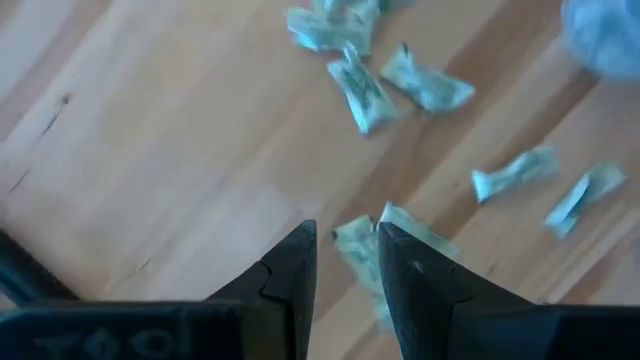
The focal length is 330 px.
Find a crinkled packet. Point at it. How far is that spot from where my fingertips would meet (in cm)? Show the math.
Where the fingertips would meet: pixel (352, 239), depth: about 11.0 cm
Crinkled packet: pixel (438, 91), depth: about 23.0 cm
Ahead = object depth - fingertip depth = 23.0 - 11.0 = 12.0 cm
Right of the fingertips: about 7.3 cm
Down from the fingertips: about -8.4 cm
Distance = sqrt(ahead^2 + right^2 + down^2) = sqrt(12.0^2 + 7.3^2 + (-8.4)^2) = 16.4 cm
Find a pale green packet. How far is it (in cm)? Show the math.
Position in the image: (603, 179)
Edges: (551, 227), (617, 166)
Span in the image = sqrt((617 - 551)^2 + (227 - 166)^2) = 90 px
Physical span: about 6.1 cm
Depth = focal length * physical span / span in the image = 330 * 6.1 / 90 = 22.4 cm
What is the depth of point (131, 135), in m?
0.249
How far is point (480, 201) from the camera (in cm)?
23.4
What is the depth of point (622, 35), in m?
0.180
